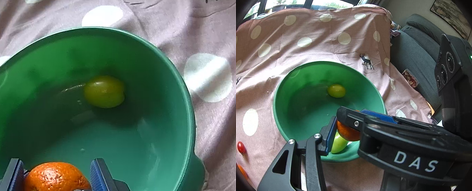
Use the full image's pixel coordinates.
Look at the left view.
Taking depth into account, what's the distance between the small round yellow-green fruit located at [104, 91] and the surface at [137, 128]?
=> Around 4.9 cm.
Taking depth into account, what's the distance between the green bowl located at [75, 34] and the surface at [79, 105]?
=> Around 8.2 cm.
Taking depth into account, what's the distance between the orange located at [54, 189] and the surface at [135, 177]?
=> Around 10.9 cm.
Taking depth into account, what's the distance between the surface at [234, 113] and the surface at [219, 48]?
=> Around 9.7 cm.
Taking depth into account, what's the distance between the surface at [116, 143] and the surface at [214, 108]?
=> Around 11.1 cm.
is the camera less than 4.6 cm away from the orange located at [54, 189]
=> no
